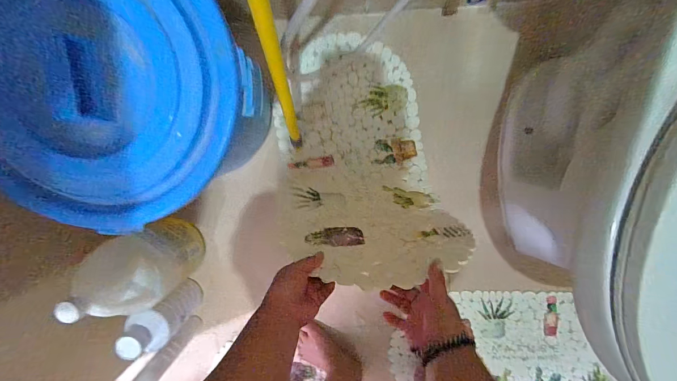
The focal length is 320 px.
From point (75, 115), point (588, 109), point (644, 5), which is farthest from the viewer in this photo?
point (588, 109)

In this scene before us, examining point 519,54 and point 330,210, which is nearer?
point 330,210

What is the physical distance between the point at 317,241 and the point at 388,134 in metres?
0.344

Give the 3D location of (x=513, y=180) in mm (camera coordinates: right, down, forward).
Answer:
(394, -24, 718)

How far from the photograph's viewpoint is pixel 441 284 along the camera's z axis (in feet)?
1.282

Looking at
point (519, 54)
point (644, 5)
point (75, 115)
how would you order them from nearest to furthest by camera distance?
point (75, 115)
point (644, 5)
point (519, 54)

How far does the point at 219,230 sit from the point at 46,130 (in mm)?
441

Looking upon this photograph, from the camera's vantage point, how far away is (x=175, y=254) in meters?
0.662

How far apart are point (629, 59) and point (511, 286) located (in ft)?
1.695

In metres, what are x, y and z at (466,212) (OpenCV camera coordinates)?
(0.311, 0.054, 0.779)

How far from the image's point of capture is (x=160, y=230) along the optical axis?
2.192 feet

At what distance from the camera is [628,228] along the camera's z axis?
342mm

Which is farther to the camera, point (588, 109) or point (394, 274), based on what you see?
point (588, 109)

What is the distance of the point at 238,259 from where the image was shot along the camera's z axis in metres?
0.814

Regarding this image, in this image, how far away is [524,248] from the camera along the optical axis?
727mm

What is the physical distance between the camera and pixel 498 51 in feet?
2.222

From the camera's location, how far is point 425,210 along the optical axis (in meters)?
0.618

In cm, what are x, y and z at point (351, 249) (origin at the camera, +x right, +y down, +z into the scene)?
(2.0, 8.9, 47.9)

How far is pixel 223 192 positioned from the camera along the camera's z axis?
0.764 m

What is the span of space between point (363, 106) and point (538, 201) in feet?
1.405

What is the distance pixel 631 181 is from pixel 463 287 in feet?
1.643

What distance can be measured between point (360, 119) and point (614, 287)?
1.735ft

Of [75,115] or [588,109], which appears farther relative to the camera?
[588,109]
